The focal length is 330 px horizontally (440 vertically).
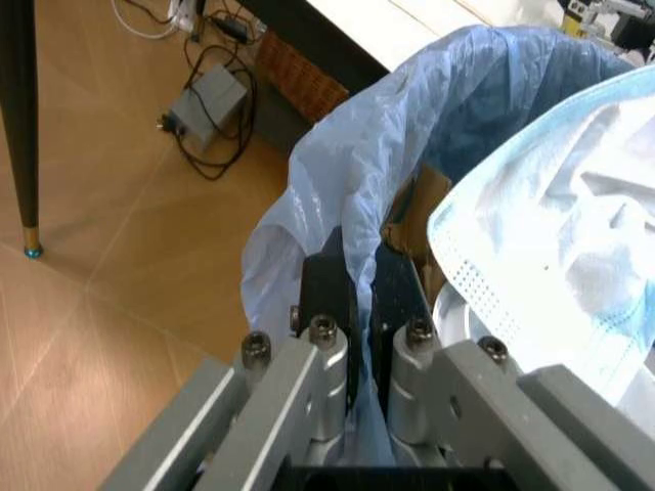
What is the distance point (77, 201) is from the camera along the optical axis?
0.826 metres

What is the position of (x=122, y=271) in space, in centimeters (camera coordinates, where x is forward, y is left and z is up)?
(81.8, 50.2, -4.4)

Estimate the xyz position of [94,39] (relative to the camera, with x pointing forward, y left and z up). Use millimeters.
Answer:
(1001, 700, 474)

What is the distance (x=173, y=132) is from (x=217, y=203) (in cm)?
21.3

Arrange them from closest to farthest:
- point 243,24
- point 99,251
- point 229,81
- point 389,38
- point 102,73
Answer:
point 389,38
point 99,251
point 102,73
point 229,81
point 243,24

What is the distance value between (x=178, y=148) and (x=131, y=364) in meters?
0.488

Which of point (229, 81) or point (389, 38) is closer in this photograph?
point (389, 38)

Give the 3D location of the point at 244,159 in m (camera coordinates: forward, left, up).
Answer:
(1.091, 0.267, 0.219)

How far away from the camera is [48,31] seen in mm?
947

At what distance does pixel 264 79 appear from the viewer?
44.08 inches

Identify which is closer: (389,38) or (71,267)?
(389,38)

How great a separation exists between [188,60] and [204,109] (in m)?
0.202

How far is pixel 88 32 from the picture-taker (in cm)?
99.9

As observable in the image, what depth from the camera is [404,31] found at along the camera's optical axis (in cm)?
28.5

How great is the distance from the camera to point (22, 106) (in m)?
0.497

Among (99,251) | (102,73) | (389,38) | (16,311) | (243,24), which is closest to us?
(389,38)

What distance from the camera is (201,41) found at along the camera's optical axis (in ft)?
3.873

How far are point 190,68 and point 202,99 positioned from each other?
6.08 inches

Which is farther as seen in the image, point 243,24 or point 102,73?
point 243,24

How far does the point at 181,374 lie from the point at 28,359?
11.70 inches

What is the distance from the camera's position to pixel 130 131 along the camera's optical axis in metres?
0.951

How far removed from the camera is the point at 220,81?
3.618 ft

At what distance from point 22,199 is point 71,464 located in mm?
399
